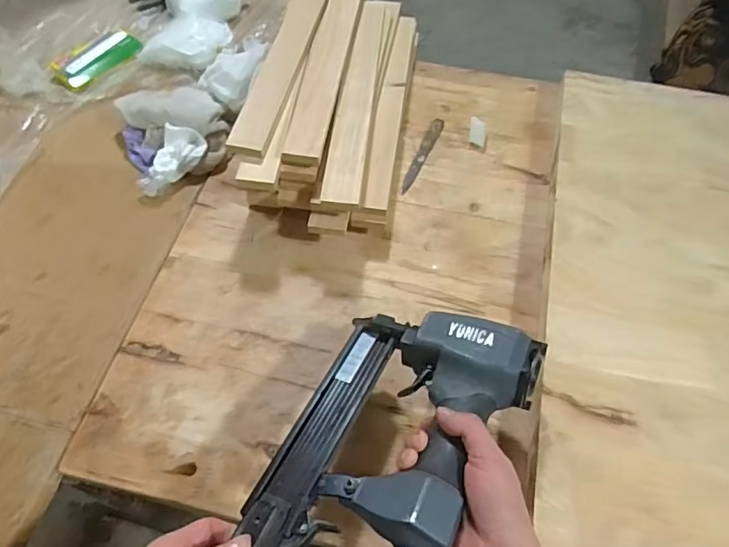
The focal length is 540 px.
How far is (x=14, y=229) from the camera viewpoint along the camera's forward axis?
652 mm

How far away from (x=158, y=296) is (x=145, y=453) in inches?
6.79

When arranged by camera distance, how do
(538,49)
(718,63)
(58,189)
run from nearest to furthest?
(58,189) < (718,63) < (538,49)

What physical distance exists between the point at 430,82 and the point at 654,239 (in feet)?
1.254

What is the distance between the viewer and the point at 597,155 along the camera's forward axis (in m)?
0.661

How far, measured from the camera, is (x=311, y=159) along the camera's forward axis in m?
0.576

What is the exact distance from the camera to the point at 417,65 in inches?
32.36

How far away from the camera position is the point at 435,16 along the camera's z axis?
75.85 inches

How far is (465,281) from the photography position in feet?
1.992

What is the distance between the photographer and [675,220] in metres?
0.616

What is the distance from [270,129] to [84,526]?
1117mm

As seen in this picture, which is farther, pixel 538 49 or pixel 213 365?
pixel 538 49

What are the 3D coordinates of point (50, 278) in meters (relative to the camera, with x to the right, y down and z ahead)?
(-0.363, 0.005, 0.623)

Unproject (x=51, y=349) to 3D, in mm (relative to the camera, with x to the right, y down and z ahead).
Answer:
(-329, 80, 568)

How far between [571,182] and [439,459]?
0.399m

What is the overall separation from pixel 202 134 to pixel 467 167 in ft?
1.128

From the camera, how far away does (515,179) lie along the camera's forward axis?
0.691 m

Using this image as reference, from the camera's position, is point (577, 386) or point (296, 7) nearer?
point (577, 386)

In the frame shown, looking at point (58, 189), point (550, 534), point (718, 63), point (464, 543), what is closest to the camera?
point (464, 543)

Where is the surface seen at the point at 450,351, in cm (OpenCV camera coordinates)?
(7.2, 6.5, 45.1)

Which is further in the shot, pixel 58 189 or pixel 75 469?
pixel 58 189

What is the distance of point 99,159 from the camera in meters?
0.712
